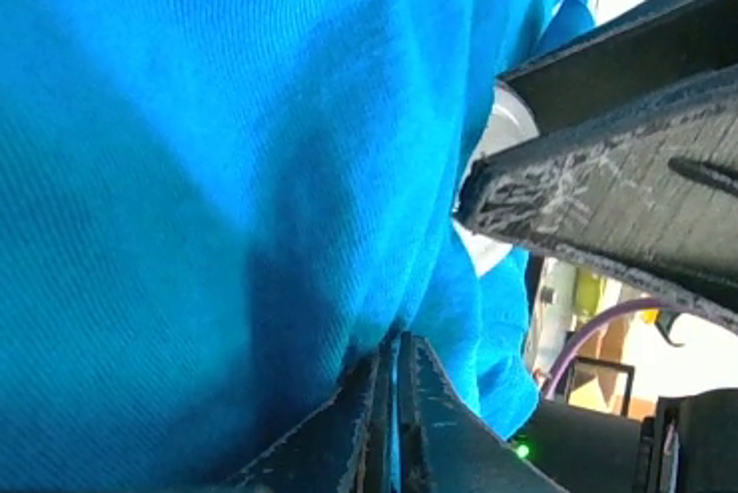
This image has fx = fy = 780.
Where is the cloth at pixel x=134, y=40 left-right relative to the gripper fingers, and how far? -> From here, 2.1 centimeters left.
